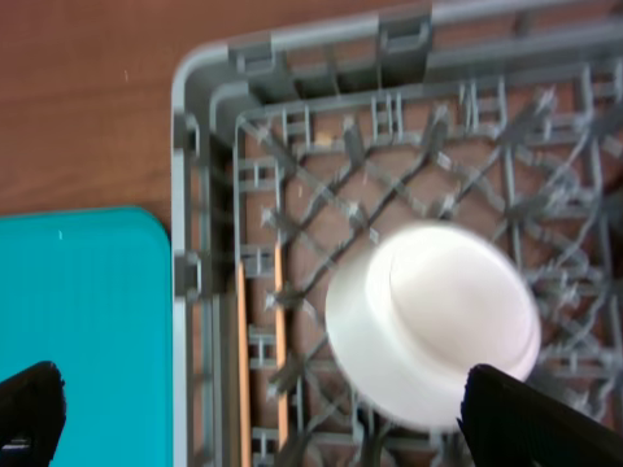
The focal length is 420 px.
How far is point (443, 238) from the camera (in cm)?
23.7
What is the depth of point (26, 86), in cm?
45.5
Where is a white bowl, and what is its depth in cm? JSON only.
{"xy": [431, 310], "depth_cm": 21.3}
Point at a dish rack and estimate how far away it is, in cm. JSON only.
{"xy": [475, 114], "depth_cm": 30.4}
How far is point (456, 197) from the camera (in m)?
0.311
